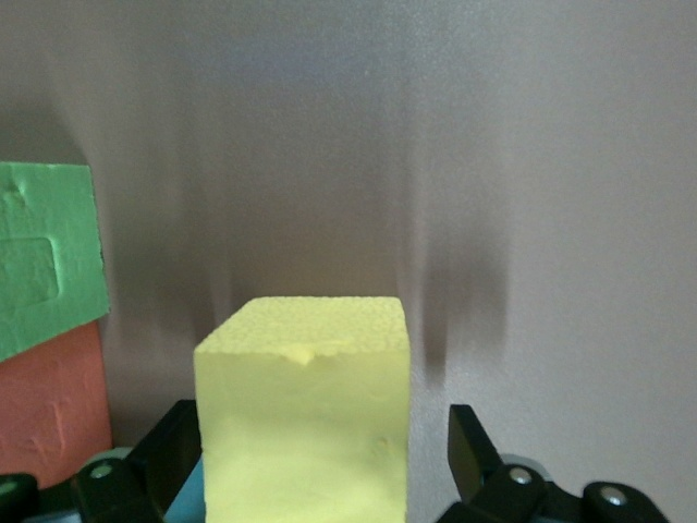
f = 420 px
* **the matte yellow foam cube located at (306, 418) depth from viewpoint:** 10.7 cm
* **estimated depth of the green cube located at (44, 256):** 14.4 cm
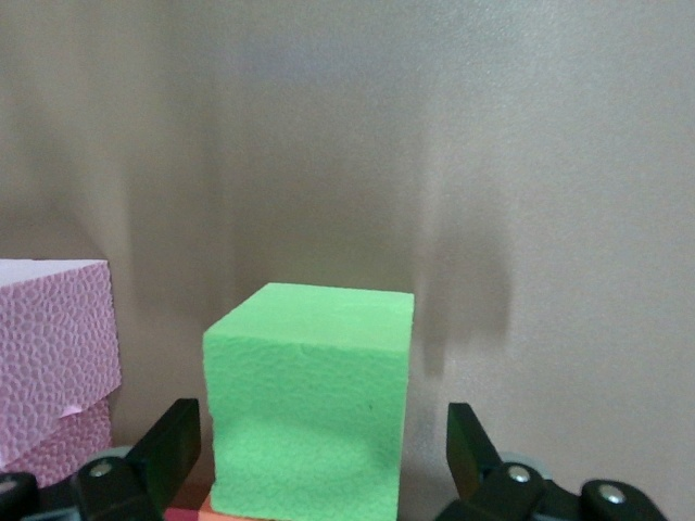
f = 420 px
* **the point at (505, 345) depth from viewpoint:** 17.0 cm
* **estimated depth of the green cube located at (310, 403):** 11.4 cm
